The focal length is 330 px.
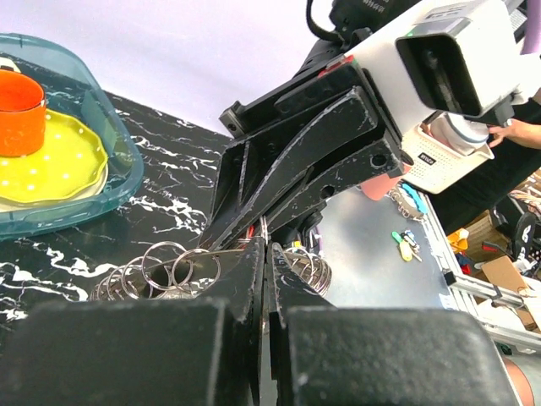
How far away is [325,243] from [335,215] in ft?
0.32

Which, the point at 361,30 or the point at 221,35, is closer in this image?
the point at 361,30

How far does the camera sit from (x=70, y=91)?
61.5 centimetres

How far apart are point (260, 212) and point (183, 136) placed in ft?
1.84

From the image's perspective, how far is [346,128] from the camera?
16.5 centimetres

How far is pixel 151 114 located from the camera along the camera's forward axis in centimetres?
68.7

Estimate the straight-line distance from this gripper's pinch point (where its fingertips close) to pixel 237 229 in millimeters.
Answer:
32

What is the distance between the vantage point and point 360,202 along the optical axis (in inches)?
32.87

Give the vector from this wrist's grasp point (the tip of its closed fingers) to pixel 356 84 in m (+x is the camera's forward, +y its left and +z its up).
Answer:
(0.014, -0.044, 0.080)

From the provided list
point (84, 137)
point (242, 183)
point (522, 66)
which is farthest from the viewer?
point (84, 137)

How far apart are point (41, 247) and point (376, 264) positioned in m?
0.60

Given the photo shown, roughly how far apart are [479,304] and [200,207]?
2.297 feet

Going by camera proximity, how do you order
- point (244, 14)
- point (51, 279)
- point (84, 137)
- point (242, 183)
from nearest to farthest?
point (242, 183) < point (51, 279) < point (84, 137) < point (244, 14)

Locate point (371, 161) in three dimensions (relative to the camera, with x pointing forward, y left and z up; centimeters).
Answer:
(17.5, -5.3, 2.4)

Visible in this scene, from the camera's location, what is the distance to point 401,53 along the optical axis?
0.513 ft

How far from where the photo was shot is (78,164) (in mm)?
502

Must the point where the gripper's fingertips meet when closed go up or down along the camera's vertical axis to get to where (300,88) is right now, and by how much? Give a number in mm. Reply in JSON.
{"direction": "up", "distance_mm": 83}

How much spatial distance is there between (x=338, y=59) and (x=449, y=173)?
3.229 feet

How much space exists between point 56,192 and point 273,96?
404mm

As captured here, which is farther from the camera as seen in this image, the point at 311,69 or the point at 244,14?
the point at 244,14

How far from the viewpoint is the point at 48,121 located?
0.52 meters

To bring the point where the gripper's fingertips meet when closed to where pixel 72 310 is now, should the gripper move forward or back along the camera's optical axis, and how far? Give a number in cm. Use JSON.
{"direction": "back", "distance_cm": 11.4}

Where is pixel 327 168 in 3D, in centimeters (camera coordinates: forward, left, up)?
(18.2, -3.1, 2.1)

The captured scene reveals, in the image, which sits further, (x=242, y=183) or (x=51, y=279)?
(x=51, y=279)

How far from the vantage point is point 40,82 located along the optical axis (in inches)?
23.57

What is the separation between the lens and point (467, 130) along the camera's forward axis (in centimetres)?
89.8

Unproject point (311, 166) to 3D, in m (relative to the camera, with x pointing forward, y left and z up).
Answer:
(0.187, -0.023, 0.023)
